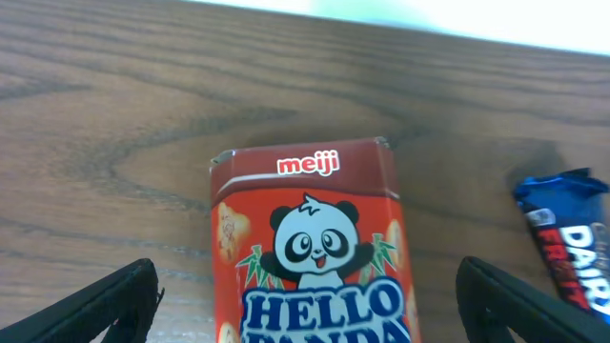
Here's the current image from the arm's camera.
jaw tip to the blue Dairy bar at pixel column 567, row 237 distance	12.9 centimeters
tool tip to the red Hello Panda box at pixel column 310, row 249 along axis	1.5 centimeters
